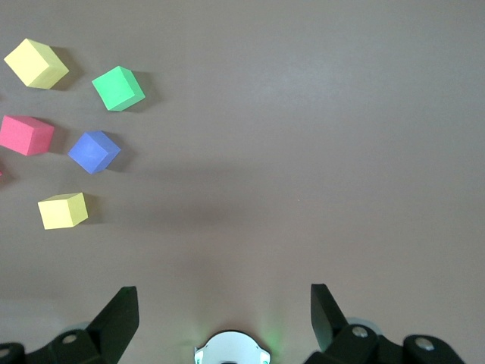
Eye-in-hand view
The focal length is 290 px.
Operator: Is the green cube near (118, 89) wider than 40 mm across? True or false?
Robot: true
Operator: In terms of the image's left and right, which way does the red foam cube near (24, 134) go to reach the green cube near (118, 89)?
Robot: right
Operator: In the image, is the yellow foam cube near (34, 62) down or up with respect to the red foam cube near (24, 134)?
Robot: up
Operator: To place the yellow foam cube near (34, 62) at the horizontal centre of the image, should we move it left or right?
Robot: right
